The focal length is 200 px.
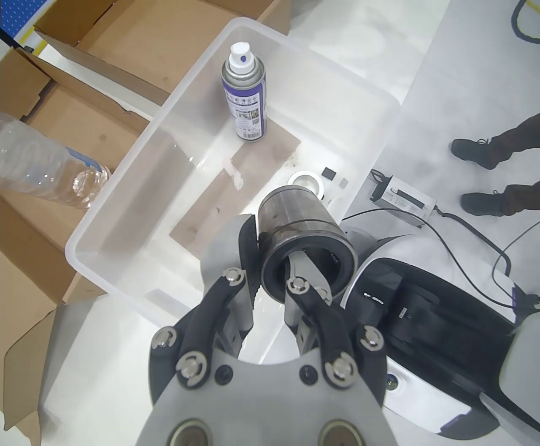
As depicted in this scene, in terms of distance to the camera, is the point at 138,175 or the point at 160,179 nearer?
the point at 138,175

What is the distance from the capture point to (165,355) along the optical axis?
68 mm

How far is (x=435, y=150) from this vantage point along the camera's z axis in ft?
3.476

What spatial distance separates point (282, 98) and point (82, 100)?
12.15 inches

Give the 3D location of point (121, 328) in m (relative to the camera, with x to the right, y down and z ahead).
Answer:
(-0.193, 0.129, 0.259)

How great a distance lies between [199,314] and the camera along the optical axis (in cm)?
7.9

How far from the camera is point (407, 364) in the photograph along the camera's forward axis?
60.6cm

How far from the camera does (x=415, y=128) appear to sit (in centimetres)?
107.6

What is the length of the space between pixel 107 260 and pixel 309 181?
0.253 m

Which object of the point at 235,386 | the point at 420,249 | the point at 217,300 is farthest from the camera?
the point at 420,249

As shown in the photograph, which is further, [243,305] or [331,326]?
[243,305]

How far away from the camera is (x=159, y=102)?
0.271m

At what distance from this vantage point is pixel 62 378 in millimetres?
252

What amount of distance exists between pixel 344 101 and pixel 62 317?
0.455m

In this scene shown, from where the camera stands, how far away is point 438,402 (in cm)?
57.1

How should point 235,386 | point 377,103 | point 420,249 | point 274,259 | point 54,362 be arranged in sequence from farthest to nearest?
1. point 420,249
2. point 54,362
3. point 377,103
4. point 274,259
5. point 235,386

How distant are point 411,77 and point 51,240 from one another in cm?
59.2

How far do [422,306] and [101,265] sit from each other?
36.41 inches

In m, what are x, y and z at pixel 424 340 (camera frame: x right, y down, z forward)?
(0.543, 0.372, 0.656)

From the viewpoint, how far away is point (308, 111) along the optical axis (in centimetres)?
26.9

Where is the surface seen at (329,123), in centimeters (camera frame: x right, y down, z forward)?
(8.4, -14.4, 26.5)

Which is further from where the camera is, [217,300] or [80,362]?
[80,362]

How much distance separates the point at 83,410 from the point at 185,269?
0.248 m
